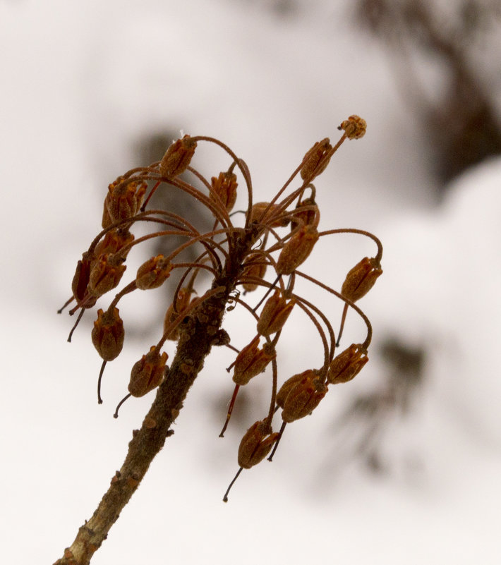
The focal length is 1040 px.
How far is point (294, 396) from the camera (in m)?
0.128
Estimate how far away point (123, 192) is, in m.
0.128
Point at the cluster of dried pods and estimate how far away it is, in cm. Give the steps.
Location: (228, 271)
Edges: (110, 192), (355, 372)
Size in the image = sqrt((355 - 110)^2 + (372 - 192)^2) = 304 px
Actual size: about 3.8 cm
Depth = focal length * actual size / size in the image = 1040 * 3.8 / 304 = 13.0 cm
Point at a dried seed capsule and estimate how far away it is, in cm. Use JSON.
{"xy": [147, 372], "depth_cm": 12.5}
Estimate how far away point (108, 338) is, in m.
0.125
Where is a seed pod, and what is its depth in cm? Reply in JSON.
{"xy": [108, 333], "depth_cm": 12.5}
